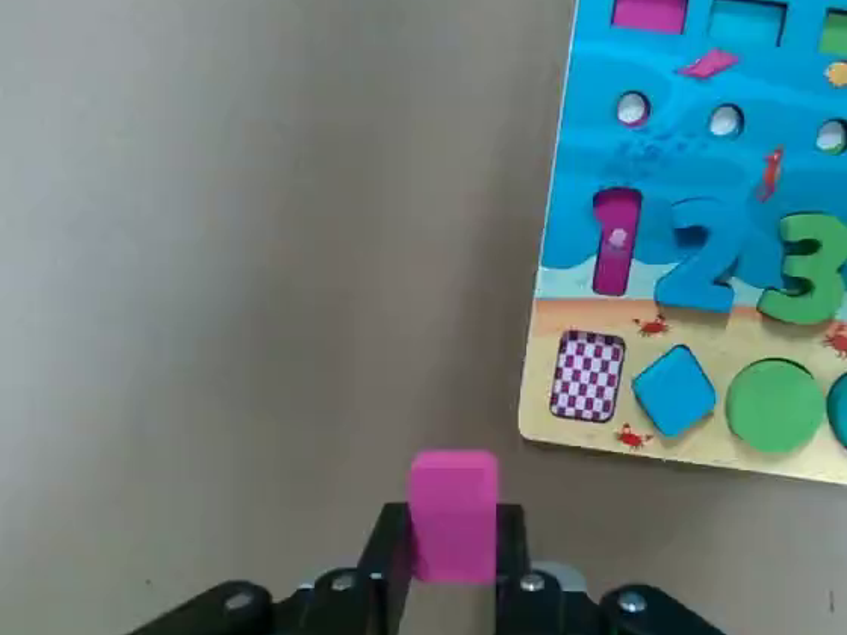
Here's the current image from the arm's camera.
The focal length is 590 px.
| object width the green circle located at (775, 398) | 1.4 in |
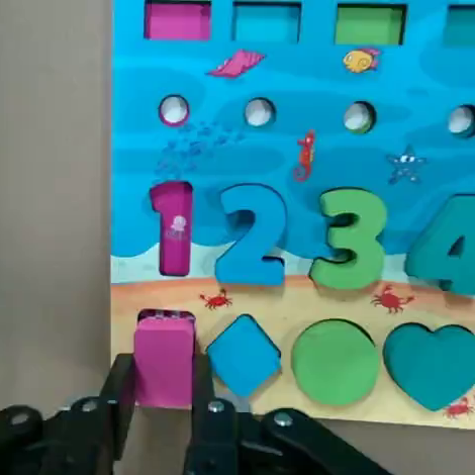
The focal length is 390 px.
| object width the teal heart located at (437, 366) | 1.5 in |
